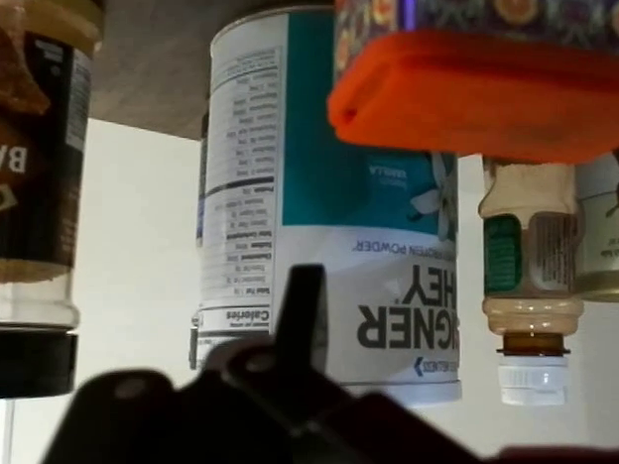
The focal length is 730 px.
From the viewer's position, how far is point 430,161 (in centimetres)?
26.1

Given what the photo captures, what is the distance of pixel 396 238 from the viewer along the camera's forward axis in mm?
247

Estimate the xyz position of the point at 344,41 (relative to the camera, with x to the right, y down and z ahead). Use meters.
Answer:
(0.007, -0.036, 0.135)

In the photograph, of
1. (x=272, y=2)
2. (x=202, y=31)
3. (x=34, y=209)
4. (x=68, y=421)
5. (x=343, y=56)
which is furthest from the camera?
(x=202, y=31)

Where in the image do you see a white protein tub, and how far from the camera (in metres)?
(368, 312), 0.240 metres

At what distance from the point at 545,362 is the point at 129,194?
0.925 meters

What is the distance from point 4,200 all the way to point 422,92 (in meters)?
0.162

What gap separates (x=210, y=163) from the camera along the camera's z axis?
11.06 inches

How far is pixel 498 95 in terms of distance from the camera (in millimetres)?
122

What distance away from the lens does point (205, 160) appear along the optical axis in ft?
0.957

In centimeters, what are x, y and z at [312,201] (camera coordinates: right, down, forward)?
(0.2, -1.0, 24.6)

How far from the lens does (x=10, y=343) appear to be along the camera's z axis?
0.233 meters

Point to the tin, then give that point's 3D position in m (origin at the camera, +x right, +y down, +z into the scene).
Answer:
(516, 93), at (0.035, -0.024, 0.121)

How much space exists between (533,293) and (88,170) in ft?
3.615

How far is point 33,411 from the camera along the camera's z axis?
140.8 cm

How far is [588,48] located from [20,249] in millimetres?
185

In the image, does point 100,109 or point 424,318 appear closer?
point 424,318

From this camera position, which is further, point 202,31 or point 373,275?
point 202,31

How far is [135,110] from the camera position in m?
0.388
